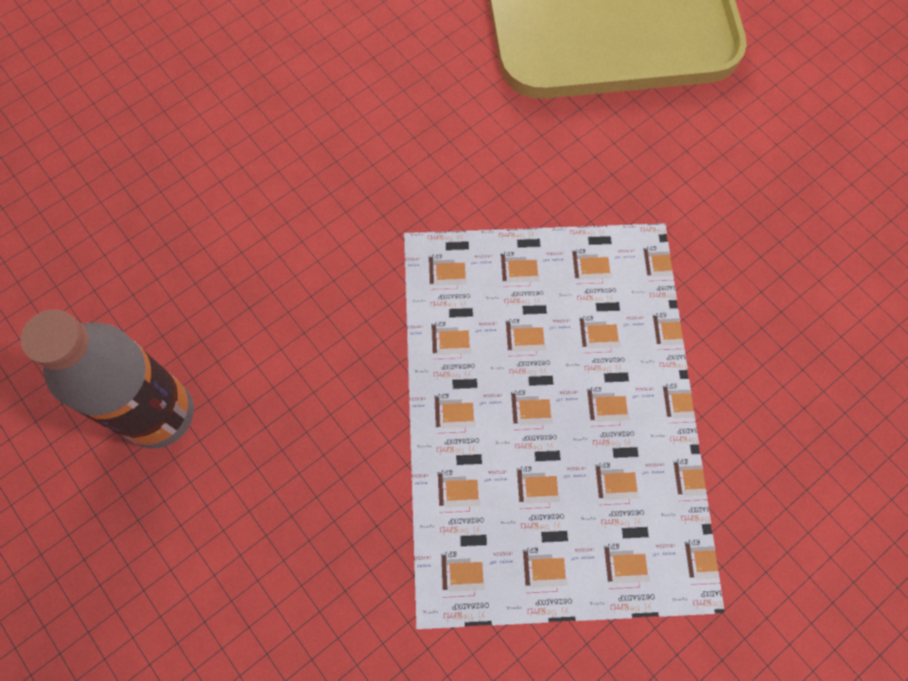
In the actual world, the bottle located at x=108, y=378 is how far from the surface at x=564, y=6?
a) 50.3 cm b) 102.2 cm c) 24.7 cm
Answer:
a
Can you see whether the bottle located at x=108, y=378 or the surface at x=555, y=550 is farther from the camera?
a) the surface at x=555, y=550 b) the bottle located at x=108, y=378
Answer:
a
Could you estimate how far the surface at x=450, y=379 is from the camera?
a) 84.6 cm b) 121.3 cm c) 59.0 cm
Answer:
c
